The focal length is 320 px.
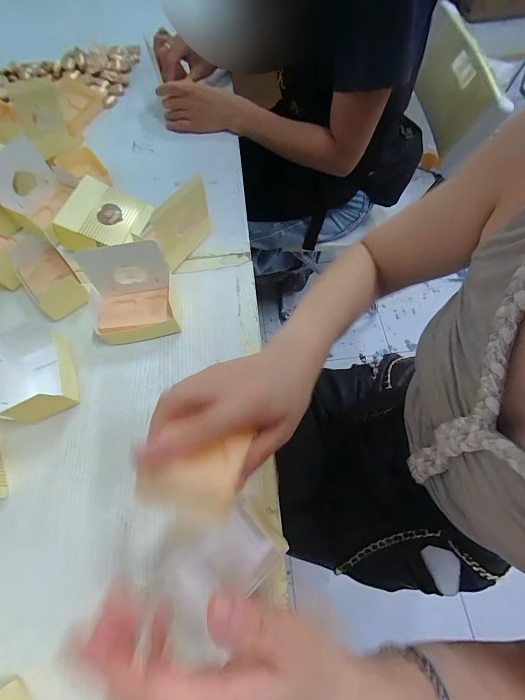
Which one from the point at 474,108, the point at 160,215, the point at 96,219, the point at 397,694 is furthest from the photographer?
the point at 474,108

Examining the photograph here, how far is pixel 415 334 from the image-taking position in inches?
47.74

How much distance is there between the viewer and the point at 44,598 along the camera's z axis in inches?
12.43

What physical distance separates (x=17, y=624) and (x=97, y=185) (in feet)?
1.753

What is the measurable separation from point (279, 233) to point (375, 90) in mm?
359

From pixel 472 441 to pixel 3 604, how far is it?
46.0 cm

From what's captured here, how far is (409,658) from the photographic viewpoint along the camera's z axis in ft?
0.728

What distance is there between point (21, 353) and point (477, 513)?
20.81 inches

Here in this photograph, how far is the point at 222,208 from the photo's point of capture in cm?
52.4

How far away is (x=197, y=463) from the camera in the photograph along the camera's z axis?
18.8cm

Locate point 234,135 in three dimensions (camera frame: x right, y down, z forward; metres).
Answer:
(-0.053, -0.407, 0.612)

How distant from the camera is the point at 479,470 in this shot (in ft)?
0.811

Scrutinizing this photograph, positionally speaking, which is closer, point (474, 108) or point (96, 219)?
point (96, 219)

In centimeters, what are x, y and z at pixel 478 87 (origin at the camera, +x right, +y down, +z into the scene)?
(44.5, -54.1, 66.2)

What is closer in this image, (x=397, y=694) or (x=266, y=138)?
(x=397, y=694)

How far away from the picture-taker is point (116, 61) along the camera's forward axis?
74.8 cm

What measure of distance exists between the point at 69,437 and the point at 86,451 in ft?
0.094

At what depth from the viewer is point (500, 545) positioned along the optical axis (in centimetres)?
25.1

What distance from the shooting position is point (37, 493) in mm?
355

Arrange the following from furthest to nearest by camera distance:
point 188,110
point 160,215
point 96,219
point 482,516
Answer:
1. point 188,110
2. point 96,219
3. point 160,215
4. point 482,516

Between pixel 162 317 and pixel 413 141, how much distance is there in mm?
707

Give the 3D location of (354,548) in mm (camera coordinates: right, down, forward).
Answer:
(129, 279, 452)

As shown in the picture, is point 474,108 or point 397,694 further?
point 474,108
